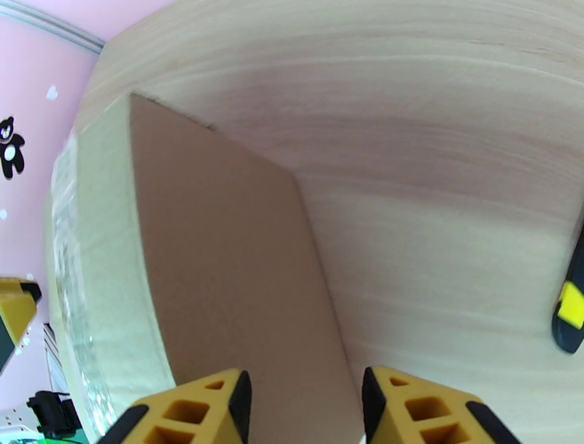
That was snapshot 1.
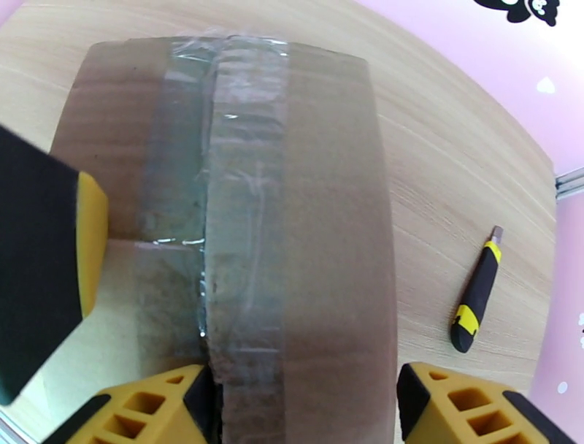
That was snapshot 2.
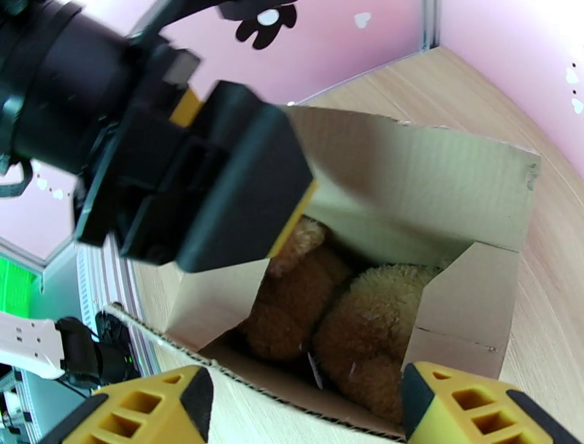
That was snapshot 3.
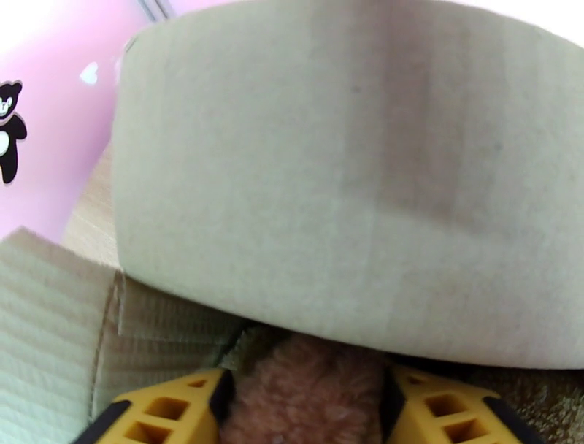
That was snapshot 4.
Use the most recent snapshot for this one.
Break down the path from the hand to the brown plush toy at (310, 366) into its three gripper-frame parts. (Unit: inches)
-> 0.0in to the right, then 0.6in up, then 0.2in back
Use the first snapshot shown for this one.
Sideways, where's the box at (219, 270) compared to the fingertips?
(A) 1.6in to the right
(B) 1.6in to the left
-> B
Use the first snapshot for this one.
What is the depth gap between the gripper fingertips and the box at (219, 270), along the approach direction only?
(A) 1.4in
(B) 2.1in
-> B
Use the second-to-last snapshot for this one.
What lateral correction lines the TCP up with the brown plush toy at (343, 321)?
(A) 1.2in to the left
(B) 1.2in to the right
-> B
